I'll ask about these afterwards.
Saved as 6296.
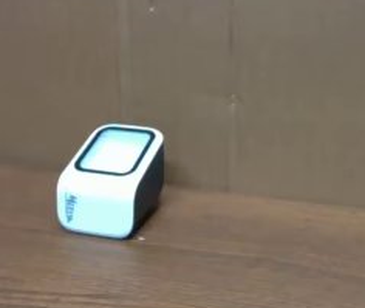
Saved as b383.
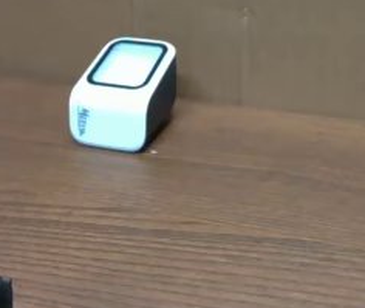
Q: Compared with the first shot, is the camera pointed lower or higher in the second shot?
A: lower
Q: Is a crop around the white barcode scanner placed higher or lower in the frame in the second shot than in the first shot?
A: higher
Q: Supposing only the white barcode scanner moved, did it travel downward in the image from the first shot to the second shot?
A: no
